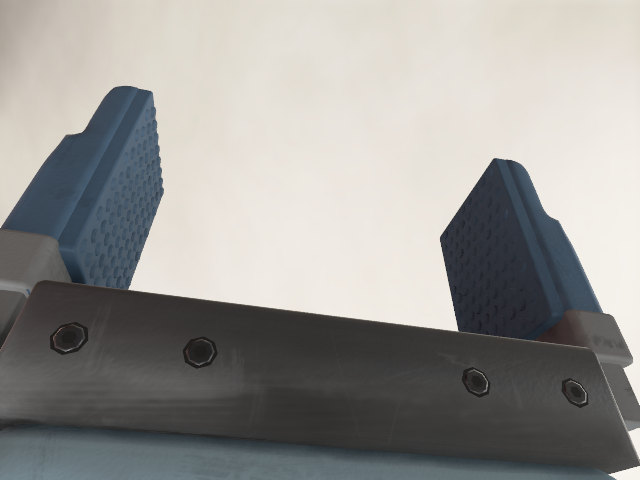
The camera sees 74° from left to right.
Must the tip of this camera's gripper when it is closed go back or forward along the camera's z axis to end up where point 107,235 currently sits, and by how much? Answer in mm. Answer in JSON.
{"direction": "back", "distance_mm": 40}

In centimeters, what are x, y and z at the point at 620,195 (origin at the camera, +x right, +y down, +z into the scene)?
(32.3, -4.8, 45.6)

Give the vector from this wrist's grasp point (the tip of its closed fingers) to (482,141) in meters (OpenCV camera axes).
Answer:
(0.195, -0.098, 0.379)

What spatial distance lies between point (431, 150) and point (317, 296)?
0.909ft

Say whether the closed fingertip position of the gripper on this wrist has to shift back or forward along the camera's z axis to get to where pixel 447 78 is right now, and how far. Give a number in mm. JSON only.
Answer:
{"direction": "forward", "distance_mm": 383}

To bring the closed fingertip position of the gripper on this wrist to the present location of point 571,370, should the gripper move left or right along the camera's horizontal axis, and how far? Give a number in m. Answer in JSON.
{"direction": "right", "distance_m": 0.043}

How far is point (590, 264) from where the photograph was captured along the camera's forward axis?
1.581ft

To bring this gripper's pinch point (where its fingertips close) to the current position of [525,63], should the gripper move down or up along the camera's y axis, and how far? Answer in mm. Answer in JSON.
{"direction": "up", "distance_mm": 177}

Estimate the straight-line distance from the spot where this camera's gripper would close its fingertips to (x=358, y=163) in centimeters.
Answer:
46.8

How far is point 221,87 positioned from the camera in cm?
66.8

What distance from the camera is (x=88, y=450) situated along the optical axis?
0.051m

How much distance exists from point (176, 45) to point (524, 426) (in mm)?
764

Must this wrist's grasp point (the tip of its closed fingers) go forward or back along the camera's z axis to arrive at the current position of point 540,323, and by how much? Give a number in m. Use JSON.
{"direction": "back", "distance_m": 0.037}

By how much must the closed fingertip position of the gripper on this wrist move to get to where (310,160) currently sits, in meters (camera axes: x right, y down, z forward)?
(-0.014, -0.096, 0.491)

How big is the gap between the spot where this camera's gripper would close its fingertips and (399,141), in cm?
45.1

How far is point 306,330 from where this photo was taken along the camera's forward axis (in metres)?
0.067

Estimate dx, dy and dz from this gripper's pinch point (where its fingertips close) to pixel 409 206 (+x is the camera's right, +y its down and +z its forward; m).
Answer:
(0.119, -0.025, 0.436)

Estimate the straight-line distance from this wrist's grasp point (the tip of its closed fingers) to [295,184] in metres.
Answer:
0.516

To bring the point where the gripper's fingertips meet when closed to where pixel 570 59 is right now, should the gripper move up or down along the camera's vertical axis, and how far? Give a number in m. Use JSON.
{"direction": "up", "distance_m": 0.173}

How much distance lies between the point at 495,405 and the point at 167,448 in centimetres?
4.8
